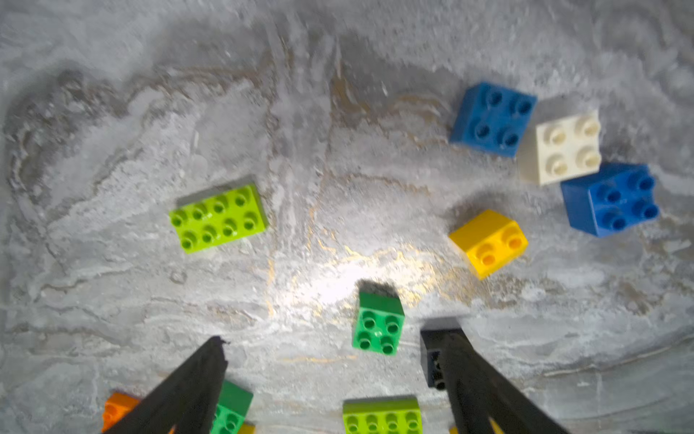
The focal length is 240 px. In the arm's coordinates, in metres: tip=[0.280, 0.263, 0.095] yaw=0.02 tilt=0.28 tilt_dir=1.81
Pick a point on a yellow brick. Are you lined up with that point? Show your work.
Yellow brick: at (492, 241)
Where the gripper would land: (345, 261)
Gap right in the image ≈ 0.087 m
Gap up in the image ≈ 0.026 m
Image right, in the arm's axes = (cos(yaw), sin(yaw)) = (cos(0.02), sin(0.02)) = (1.000, 0.020)
Image up, in the arm's axes = (-sin(yaw), cos(yaw)) = (-0.020, 1.000)
Move = gap right × image right + gap up × image up = 0.087 × (1.000, 0.020) + 0.026 × (-0.020, 1.000) = (0.086, 0.028) m
Target = tip + move = (0.280, 0.263) + (0.086, 0.028) = (0.366, 0.291) m
Distance to move = √(0.086² + 0.028²) = 0.090 m
Lined up (within 0.02 m)? 0.090 ≥ 0.02, so no
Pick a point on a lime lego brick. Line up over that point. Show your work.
Lime lego brick: at (369, 416)
Where the gripper would land: (345, 261)
Gap right in the image ≈ 0.023 m
Gap up in the image ≈ -0.124 m
Image right, in the arm's axes = (cos(yaw), sin(yaw)) = (cos(0.02), sin(0.02)) = (1.000, 0.020)
Image up, in the arm's axes = (-sin(yaw), cos(yaw)) = (-0.020, 1.000)
Move = gap right × image right + gap up × image up = 0.023 × (1.000, 0.020) + (-0.124) × (-0.020, 1.000) = (0.025, -0.124) m
Target = tip + move = (0.280, 0.263) + (0.025, -0.124) = (0.305, 0.139) m
Distance to move = √(0.025² + (-0.124)²) = 0.126 m
Already lined up (within 0.02 m)? 0.126 ≥ 0.02, so no
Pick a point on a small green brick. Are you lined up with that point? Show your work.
Small green brick: at (227, 217)
Where the gripper would land: (345, 261)
Gap right in the image ≈ -0.081 m
Gap up in the image ≈ 0.032 m
Image right, in the arm's axes = (cos(yaw), sin(yaw)) = (cos(0.02), sin(0.02)) = (1.000, 0.020)
Image up, in the arm's axes = (-sin(yaw), cos(yaw)) = (-0.020, 1.000)
Move = gap right × image right + gap up × image up = -0.081 × (1.000, 0.020) + 0.032 × (-0.020, 1.000) = (-0.082, 0.030) m
Target = tip + move = (0.280, 0.263) + (-0.082, 0.030) = (0.198, 0.293) m
Distance to move = √((-0.082)² + 0.030²) = 0.087 m
Lined up (within 0.02 m)? 0.087 ≥ 0.02, so no
